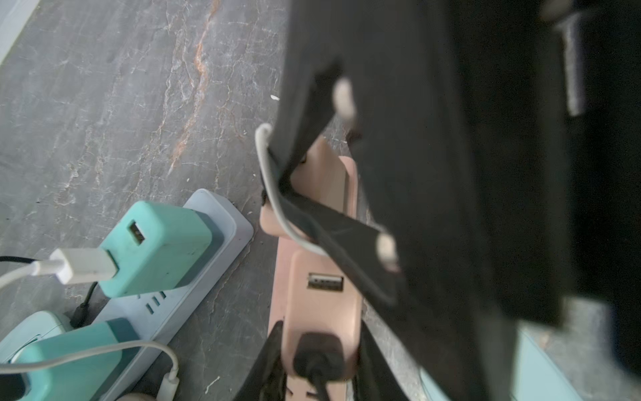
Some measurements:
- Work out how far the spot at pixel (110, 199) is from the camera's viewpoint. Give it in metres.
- The camera sees the spot at pixel (110, 199) at a depth of 0.209 metres.
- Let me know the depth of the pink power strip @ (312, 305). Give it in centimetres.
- The estimated depth of the pink power strip @ (312, 305) from the camera is 7.3 centimetres.
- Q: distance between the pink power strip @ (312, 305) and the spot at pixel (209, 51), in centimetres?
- In the real scene, the pink power strip @ (312, 305) and the spot at pixel (209, 51) are separated by 23.6 centimetres, point to point.
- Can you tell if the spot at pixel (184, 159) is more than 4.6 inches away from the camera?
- yes
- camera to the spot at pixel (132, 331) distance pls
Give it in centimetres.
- The spot at pixel (132, 331) sits 14.6 centimetres from the camera.
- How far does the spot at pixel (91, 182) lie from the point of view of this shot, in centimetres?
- Looking through the camera, the spot at pixel (91, 182) is about 21.8 centimetres away.
